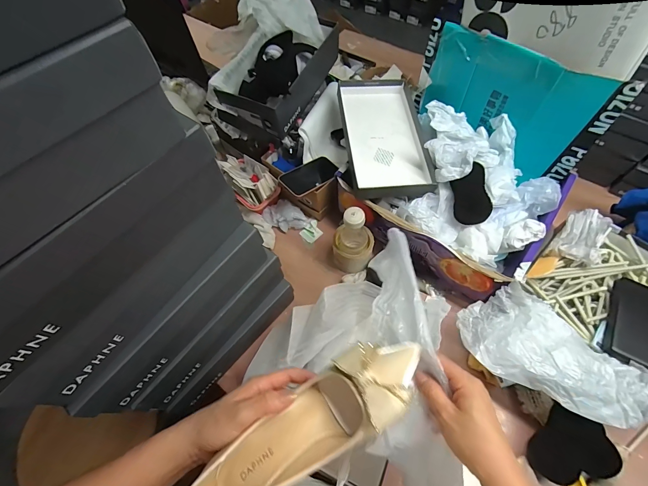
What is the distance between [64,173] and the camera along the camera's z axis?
8.58 inches

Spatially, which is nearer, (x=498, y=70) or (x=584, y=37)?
(x=584, y=37)

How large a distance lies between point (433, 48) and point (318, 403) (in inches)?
27.20

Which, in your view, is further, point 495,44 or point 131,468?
point 495,44

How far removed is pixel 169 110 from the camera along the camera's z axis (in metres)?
0.253

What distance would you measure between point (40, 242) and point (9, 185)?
51 millimetres

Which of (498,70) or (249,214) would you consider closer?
(498,70)

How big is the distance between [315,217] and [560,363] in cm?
56.0

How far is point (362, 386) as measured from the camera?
297mm

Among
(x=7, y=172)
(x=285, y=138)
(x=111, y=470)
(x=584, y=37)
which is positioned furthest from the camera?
(x=285, y=138)

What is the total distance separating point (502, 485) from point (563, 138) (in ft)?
1.921

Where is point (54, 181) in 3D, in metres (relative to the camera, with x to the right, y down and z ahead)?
(-0.186, -0.043, 0.216)

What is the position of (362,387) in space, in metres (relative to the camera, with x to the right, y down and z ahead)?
(0.037, 0.138, 0.296)

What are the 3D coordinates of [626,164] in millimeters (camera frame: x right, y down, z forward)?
(716, -185, 718)

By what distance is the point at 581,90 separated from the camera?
50.2 cm

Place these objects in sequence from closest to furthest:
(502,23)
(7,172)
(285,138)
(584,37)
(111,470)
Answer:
(7,172)
(111,470)
(584,37)
(502,23)
(285,138)

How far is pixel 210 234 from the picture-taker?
0.411 m

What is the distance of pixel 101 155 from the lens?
9.05 inches

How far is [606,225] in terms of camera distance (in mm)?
592

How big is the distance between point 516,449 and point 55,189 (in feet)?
2.403

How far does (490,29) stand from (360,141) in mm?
298

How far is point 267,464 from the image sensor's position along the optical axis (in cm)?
31.3

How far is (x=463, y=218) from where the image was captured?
59.8cm
